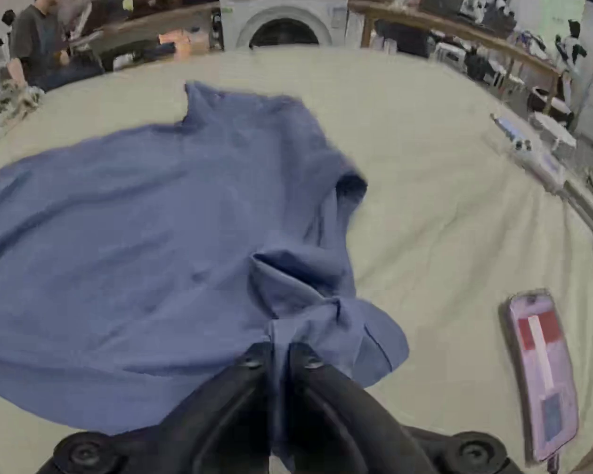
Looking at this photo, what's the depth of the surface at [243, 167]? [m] ~0.291 m
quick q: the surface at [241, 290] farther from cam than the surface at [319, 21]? No
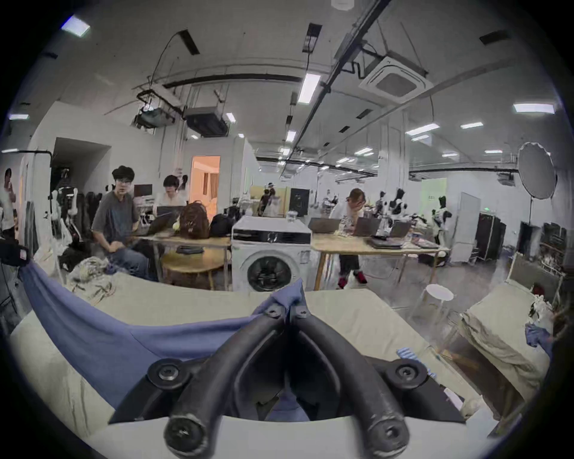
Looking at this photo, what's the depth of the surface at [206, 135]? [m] ~4.959 m
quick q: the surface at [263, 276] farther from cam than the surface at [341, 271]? No
